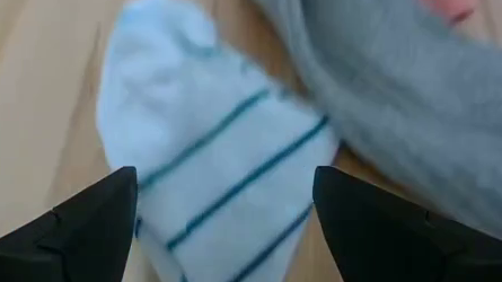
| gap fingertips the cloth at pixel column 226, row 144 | 0.02m |
